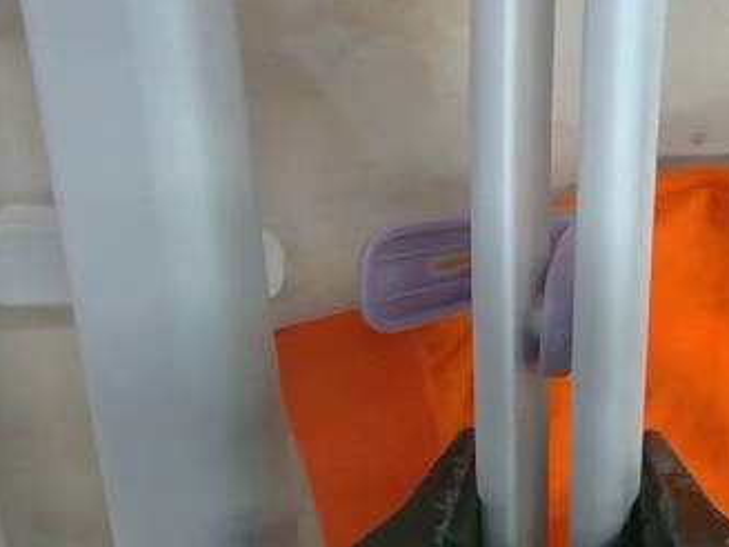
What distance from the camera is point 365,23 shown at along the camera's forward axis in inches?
7.77

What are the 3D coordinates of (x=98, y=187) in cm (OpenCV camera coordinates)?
(-3.1, -1.0, 12.6)

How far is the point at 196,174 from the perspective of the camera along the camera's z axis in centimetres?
12.3

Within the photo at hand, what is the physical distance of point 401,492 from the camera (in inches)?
8.00

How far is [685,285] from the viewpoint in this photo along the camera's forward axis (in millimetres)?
191

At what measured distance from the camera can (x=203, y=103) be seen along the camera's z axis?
121 mm

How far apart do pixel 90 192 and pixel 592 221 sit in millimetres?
64

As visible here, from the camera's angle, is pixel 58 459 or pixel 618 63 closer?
pixel 618 63

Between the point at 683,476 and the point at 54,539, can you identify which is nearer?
the point at 683,476

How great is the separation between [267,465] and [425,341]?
67 millimetres

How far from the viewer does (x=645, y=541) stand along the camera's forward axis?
0.339ft

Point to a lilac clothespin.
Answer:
(461,272)

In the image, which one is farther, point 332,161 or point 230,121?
point 332,161

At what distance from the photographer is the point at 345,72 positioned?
199 millimetres

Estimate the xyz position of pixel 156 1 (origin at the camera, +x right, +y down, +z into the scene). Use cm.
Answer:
(-2.2, -3.0, 11.7)

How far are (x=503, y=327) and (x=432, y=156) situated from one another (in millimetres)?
100

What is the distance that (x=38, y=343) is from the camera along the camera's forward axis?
8.23 inches

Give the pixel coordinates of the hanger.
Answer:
[116,134]

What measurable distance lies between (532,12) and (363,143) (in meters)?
0.106
